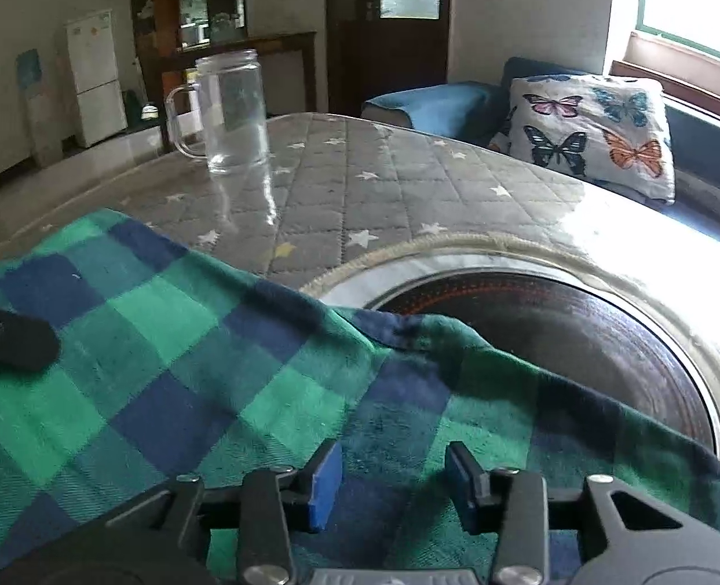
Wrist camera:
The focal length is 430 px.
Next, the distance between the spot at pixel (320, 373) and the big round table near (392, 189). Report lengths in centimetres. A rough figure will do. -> 27 cm
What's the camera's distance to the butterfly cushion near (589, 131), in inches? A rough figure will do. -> 49 in
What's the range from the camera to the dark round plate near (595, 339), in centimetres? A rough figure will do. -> 25 cm
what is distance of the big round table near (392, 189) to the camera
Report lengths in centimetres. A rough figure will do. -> 42 cm
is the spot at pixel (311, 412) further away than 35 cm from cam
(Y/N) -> N
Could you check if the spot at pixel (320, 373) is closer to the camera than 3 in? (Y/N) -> N
